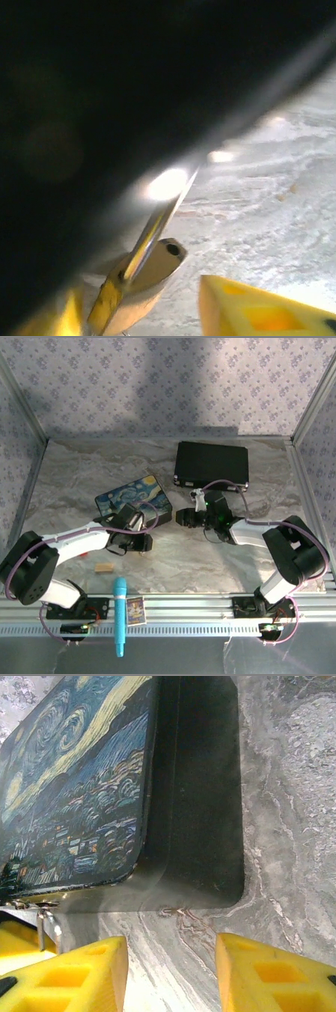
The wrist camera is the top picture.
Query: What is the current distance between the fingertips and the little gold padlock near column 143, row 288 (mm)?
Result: 4 millimeters.
